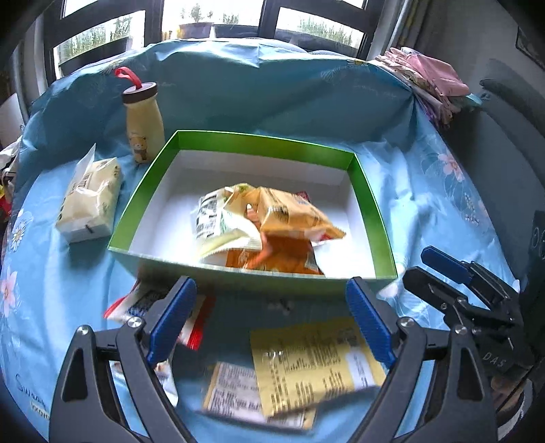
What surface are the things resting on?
They are resting on a surface covered with a light blue, floral-patterned cloth.
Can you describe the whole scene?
An open box with a green rim sits on a blue cloth near a window, with some crinkled packets inside it. More packets lie in front of it and to its left, and a yellowish bottle with a dark cap and a red top stands behind it. Black gripper fingers with blue joints reach in from the bottom and right, and there are plants outside the window.
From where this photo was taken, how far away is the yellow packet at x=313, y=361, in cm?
15.9
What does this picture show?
It shows a green-rimmed white box holding several packets, with more packets and a bottle around it and black gripper fingers in the foreground.
